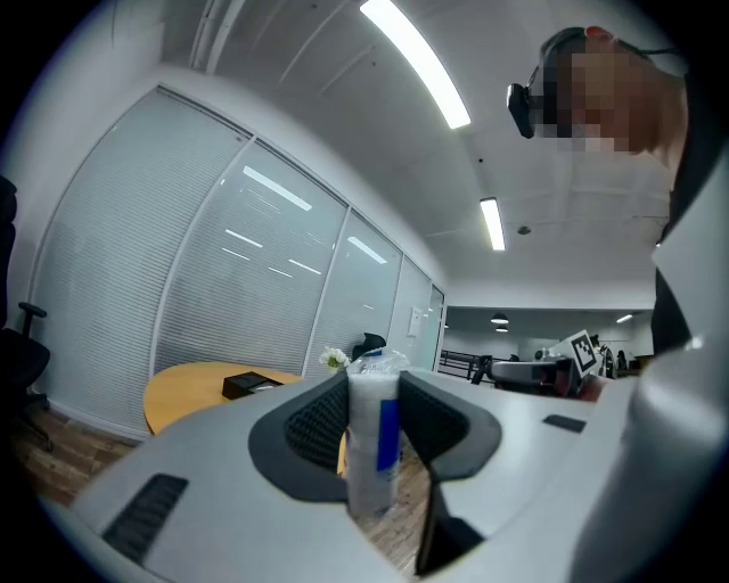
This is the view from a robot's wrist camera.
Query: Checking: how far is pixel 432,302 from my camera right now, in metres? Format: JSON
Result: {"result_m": 3.317}
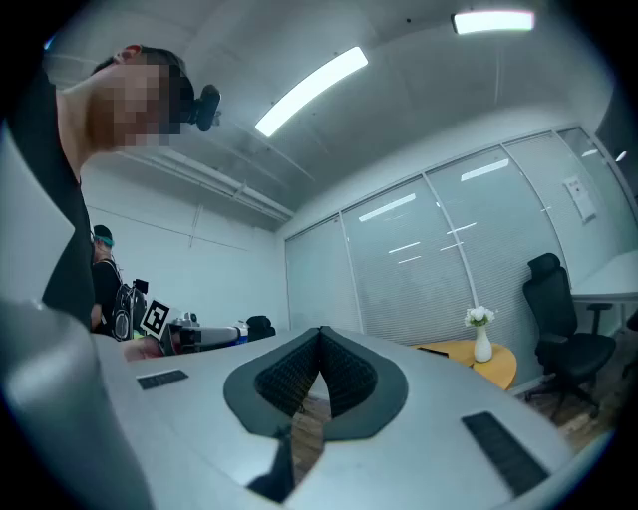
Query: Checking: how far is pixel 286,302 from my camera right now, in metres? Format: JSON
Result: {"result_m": 2.123}
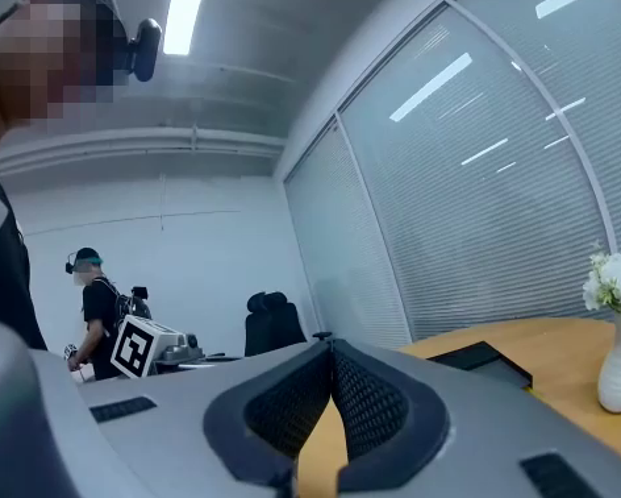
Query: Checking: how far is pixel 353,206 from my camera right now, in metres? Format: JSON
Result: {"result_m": 1.382}
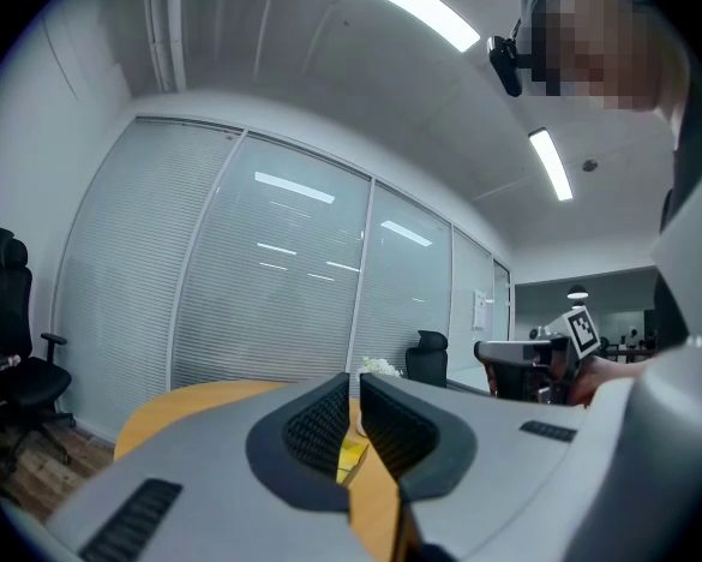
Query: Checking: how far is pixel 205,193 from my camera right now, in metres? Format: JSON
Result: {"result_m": 0.874}
